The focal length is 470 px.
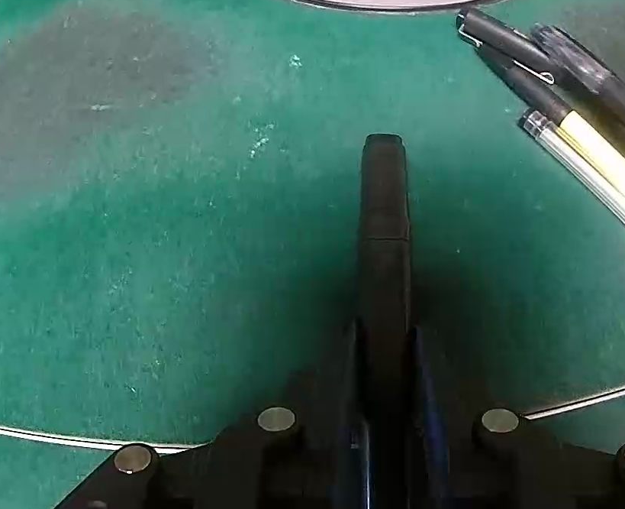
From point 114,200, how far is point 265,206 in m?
0.056

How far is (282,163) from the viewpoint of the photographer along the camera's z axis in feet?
0.505

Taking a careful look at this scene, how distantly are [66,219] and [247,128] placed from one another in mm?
75

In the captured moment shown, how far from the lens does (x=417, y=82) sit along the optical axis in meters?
0.162

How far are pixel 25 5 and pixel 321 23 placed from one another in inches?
7.49

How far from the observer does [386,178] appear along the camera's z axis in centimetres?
13.0

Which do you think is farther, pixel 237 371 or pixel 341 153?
pixel 341 153

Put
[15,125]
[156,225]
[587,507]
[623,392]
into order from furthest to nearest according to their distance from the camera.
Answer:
[15,125], [156,225], [623,392], [587,507]

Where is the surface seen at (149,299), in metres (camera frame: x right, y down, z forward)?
(-0.051, 0.015, 0.141)

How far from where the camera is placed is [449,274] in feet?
0.442

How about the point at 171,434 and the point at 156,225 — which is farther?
the point at 156,225

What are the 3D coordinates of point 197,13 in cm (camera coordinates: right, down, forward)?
(-5.6, -10.7, 18.8)

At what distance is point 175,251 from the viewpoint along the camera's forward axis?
14.6cm

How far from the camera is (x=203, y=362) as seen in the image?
0.434 feet

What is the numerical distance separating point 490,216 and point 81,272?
0.449 ft

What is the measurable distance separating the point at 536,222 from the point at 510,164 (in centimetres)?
2.3

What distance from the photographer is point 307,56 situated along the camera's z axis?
0.563 ft

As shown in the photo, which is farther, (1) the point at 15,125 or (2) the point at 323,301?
(1) the point at 15,125

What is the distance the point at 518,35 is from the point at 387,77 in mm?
55

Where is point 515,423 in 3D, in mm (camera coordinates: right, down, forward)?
(35, 31, 75)

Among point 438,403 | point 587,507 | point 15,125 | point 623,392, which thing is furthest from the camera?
point 15,125

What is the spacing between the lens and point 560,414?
0.379 ft

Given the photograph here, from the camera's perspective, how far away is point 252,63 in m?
0.173
